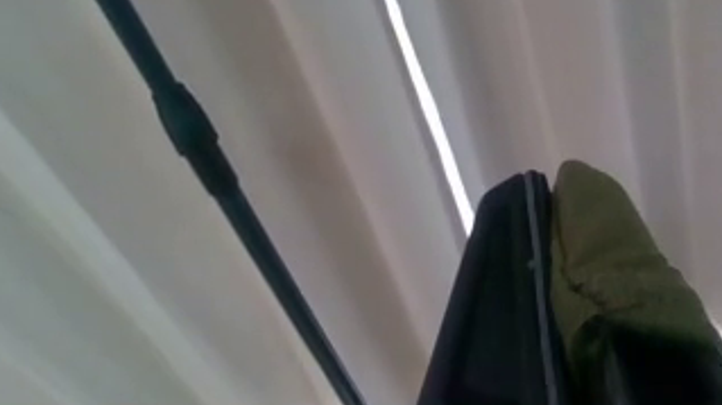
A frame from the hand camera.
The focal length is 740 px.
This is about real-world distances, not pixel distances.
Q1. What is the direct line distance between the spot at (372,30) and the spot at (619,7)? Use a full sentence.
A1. The spot at (372,30) and the spot at (619,7) are 23.6 cm apart.

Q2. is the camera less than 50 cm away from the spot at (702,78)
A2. no

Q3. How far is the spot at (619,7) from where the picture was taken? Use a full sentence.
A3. The camera is separated from the spot at (619,7) by 68.5 cm.

